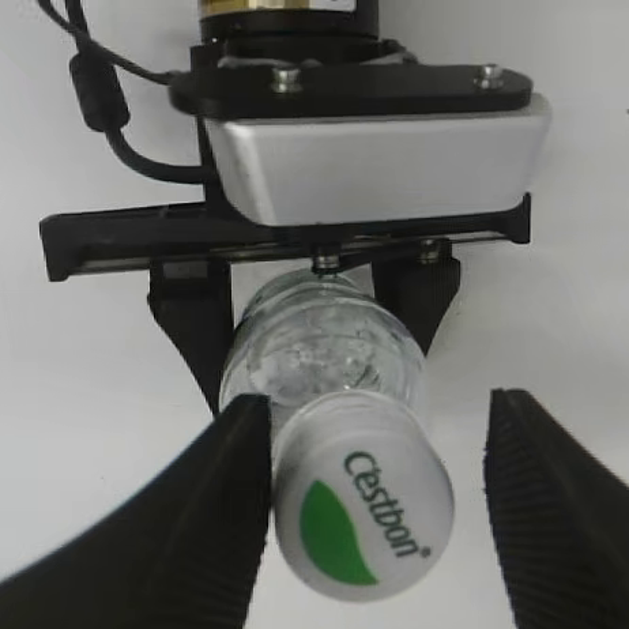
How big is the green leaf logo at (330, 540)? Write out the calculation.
Actual span ≈ 1.7 cm
Opposite edges: (309, 491), (350, 584)
Apparent span = √((350 - 309)² + (584 - 491)²) = 102 px
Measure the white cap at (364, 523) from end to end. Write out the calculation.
Actual span ≈ 3.4 cm
Opposite edges: (364, 392), (364, 601)
Apparent span = 601 - 392 = 209 px
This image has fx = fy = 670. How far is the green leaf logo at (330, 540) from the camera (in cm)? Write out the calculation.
Distance from the camera = focal length × actual span / apparent span = 670 × 1.7 / 102 = 11.2 cm
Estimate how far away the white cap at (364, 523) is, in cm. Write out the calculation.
Distance from the camera = focal length × actual span / apparent span = 670 × 3.4 / 209 = 10.9 cm
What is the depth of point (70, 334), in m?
0.26
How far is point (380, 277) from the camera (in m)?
0.22
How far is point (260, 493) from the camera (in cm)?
10.8
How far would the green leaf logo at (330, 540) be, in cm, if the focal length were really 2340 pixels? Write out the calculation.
Distance from the camera = focal length × actual span / apparent span = 2340 × 1.7 / 102 = 39.0 cm
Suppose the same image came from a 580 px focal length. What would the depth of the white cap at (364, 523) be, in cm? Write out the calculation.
Distance from the camera = focal length × actual span / apparent span = 580 × 3.4 / 209 = 9.4 cm
